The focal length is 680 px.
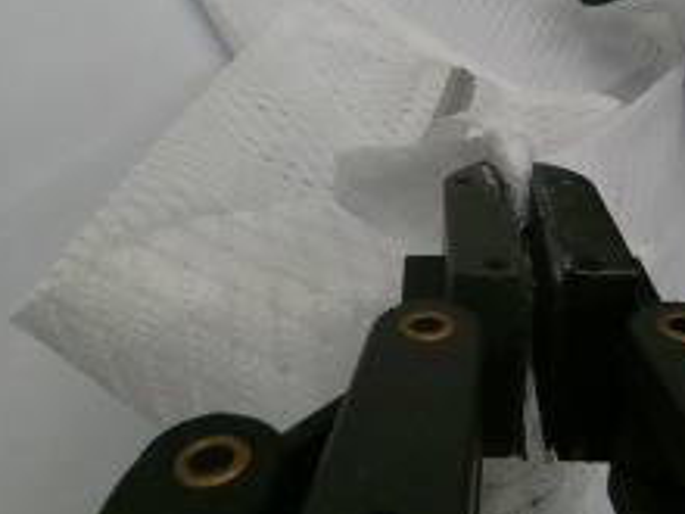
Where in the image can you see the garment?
(253, 244)

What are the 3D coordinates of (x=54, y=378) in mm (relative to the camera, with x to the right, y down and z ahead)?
(-73, 31, 189)

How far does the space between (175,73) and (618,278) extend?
0.202 metres

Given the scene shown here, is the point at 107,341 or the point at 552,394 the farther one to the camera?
the point at 107,341

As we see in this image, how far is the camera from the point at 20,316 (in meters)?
0.190

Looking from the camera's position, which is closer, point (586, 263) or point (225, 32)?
point (586, 263)

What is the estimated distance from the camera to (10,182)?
8.41 inches

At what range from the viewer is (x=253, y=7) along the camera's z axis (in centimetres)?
26.3

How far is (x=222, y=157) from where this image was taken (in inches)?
9.00

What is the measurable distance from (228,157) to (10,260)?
0.069 meters

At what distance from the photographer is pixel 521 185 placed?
12.2 centimetres

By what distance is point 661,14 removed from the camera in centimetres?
30.8

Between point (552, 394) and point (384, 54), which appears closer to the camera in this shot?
point (552, 394)

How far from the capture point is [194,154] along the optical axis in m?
0.227

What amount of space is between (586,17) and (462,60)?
0.269 feet

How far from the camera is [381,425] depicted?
63 mm

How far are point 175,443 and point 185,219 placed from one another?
0.512ft

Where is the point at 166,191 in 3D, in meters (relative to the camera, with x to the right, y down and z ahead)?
(-0.053, -0.021, 0.218)
